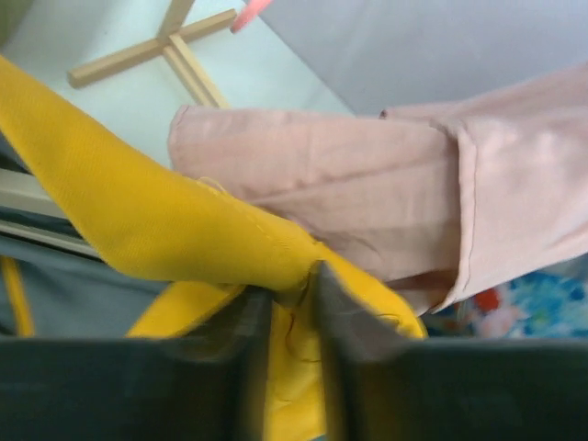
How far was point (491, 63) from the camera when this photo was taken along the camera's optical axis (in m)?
0.55

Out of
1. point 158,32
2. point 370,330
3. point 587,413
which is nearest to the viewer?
point 587,413

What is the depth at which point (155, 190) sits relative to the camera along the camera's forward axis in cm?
10.2

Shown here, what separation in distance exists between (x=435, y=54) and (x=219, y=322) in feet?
1.98

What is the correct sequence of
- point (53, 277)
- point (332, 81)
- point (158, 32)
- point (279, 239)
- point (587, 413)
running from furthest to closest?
point (332, 81) → point (158, 32) → point (53, 277) → point (279, 239) → point (587, 413)

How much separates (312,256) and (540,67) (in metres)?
0.56

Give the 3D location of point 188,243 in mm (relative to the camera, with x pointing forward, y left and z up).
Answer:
(104, 28, -6)

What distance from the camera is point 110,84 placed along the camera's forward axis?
49.8 cm

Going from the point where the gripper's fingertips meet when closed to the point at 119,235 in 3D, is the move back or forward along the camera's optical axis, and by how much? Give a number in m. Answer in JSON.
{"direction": "back", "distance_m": 0.051}

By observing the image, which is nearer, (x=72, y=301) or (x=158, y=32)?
(x=72, y=301)

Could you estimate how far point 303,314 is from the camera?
124 mm

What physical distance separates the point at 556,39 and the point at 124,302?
57.8cm

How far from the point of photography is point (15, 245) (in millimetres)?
212

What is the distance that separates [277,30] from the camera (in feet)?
2.19

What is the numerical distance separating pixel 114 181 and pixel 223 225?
0.096ft

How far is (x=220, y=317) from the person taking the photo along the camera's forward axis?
90 mm

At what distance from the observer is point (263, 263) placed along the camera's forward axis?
0.12 m

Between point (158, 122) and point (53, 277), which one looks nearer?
point (53, 277)

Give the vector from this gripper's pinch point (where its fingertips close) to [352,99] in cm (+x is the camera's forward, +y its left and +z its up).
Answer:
(55.4, -10.4, 23.2)

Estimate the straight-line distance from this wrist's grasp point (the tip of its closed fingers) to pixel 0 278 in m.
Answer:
0.18

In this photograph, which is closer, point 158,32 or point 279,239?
point 279,239

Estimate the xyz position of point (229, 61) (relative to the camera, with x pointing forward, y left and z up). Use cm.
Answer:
(60.4, 9.8, 24.2)

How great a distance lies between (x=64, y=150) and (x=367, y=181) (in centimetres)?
11.0

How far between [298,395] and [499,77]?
58.6 centimetres

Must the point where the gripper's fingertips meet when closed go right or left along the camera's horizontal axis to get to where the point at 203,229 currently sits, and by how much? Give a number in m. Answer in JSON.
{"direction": "left", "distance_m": 0.024}

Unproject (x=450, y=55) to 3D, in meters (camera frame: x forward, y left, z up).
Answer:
(0.571, -0.227, 0.239)

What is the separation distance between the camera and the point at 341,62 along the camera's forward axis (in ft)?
2.15
